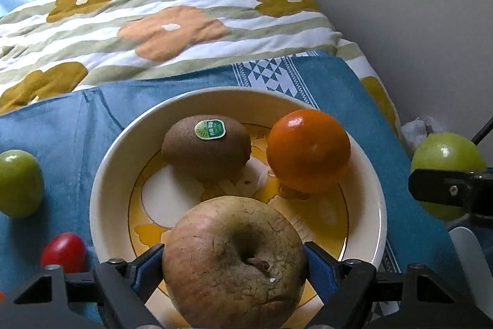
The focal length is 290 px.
How far from the camera would you say the red tomato is (centimetres)?
Answer: Roughly 16.2 cm from the viewpoint.
Please work out how wide the brown kiwi is. I need it in centimetres.
Answer: Around 6.5 cm across.
Which is at less depth: the brown kiwi or the wrinkled brown apple?
Answer: Should be the wrinkled brown apple.
From the camera's point of view, which is nearer: the small green fruit or the blue cloth?
Answer: The nearer one is the small green fruit.
which is nearer, the cream bowl or the flowered quilt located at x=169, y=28
Answer: The cream bowl, by the look of it.
